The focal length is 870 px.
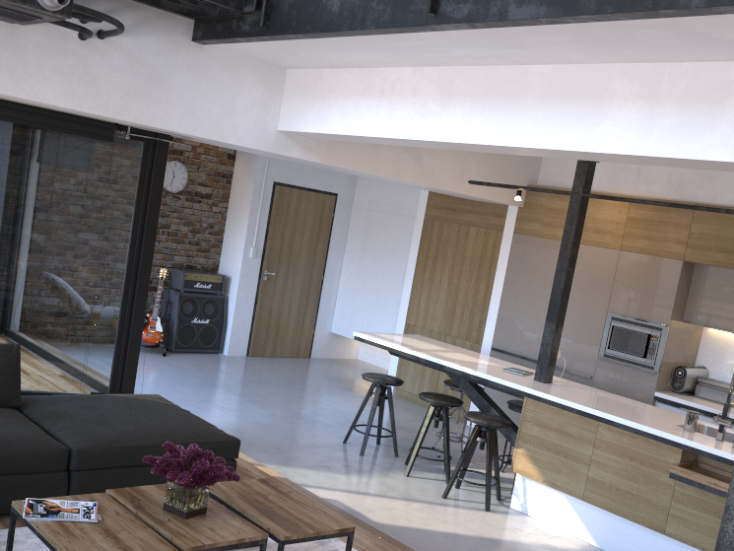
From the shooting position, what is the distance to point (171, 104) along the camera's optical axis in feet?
19.5

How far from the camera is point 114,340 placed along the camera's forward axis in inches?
258

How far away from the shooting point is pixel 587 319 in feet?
26.1

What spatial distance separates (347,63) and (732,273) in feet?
12.1

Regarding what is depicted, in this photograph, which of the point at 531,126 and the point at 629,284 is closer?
the point at 531,126

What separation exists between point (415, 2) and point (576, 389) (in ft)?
10.9

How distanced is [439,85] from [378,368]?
21.1ft

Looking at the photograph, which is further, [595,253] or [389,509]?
[595,253]

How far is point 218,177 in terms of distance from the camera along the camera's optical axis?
34.2 feet

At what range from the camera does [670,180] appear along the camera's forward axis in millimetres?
7641

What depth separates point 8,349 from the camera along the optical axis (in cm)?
473

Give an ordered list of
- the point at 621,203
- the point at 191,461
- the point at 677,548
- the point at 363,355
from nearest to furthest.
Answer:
1. the point at 191,461
2. the point at 677,548
3. the point at 621,203
4. the point at 363,355

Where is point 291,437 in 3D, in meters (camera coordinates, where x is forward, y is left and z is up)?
(7.22, 0.63, -1.35)

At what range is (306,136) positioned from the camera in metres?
6.66

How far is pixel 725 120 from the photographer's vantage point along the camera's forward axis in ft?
13.2

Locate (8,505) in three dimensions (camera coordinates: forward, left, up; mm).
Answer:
(4064, 1703, -1089)

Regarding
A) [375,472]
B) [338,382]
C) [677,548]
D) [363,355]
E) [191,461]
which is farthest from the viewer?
[363,355]

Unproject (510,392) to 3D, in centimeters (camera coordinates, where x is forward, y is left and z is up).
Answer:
(676, -112, -91)

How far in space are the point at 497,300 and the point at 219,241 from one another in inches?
144

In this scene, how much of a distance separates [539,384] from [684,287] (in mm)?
1851

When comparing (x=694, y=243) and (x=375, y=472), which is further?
(x=694, y=243)

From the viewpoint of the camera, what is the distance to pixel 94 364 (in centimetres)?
651

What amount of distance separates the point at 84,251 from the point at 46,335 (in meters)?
0.67
